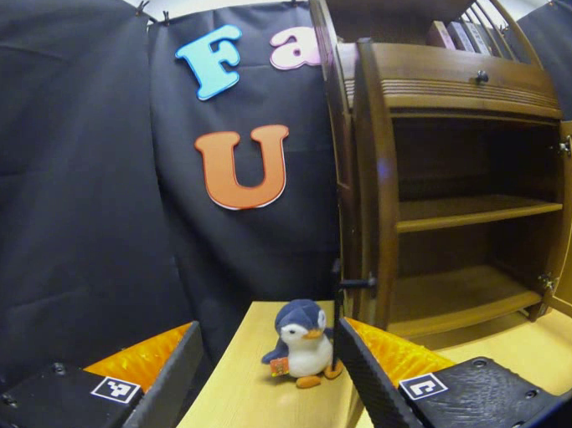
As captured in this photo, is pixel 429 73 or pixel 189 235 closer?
pixel 429 73

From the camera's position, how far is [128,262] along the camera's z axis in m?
0.612

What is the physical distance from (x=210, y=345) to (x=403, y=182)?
1013 mm

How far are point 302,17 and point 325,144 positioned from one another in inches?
22.42

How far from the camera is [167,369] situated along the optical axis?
0.288 feet

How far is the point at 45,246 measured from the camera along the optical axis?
385 mm

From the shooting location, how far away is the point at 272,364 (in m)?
0.439

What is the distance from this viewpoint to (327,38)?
1.209 ft

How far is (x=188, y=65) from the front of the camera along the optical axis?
769mm

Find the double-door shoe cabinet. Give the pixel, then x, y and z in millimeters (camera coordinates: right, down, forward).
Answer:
[461,79], at (317, -267, 344)

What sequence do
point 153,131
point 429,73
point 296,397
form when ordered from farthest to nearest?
point 153,131
point 296,397
point 429,73

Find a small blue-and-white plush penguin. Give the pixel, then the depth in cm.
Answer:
[299, 343], 43.6 cm

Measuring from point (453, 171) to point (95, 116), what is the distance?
991 mm

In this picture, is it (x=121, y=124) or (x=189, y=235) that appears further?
(x=189, y=235)

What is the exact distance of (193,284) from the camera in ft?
2.983

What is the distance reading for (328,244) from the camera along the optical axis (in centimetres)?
86.9

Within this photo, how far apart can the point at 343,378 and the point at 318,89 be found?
3.015ft

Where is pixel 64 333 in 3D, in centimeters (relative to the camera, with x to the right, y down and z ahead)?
(-48.2, 30.7, 38.2)

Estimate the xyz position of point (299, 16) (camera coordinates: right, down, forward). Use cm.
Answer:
(6.0, -81.5, 72.1)
